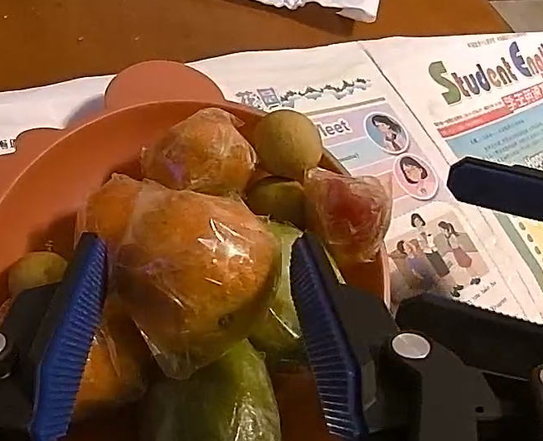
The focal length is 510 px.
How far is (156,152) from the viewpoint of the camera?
0.17 m

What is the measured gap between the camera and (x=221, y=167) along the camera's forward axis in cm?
16.8

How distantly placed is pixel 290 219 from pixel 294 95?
9.5 cm

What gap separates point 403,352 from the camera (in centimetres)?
8.3

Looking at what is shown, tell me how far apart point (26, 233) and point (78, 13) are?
13.4 centimetres

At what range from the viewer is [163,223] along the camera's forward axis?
0.12 metres

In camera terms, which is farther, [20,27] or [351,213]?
[20,27]

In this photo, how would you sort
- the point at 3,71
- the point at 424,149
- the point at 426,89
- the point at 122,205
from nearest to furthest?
1. the point at 122,205
2. the point at 3,71
3. the point at 424,149
4. the point at 426,89

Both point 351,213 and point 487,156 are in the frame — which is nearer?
point 351,213

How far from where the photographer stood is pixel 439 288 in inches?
8.95

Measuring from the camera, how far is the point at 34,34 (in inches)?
8.42

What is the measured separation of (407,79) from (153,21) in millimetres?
155

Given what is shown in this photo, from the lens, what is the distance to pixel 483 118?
30.9cm

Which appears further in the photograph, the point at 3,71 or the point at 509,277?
the point at 509,277

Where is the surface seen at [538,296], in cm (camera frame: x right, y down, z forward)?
(14.6, 4.6, 25.0)

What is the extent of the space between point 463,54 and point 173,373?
0.986 feet

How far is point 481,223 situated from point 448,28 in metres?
0.18

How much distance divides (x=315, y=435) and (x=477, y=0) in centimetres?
41.4

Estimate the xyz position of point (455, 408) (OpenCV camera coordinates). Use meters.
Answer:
(0.029, 0.030, 0.072)

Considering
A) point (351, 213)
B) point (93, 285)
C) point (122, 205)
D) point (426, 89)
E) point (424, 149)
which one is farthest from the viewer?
point (426, 89)

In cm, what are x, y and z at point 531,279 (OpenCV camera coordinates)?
(14.3, 3.8, 25.4)

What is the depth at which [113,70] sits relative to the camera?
0.726 feet

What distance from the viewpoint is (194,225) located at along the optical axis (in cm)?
11.5
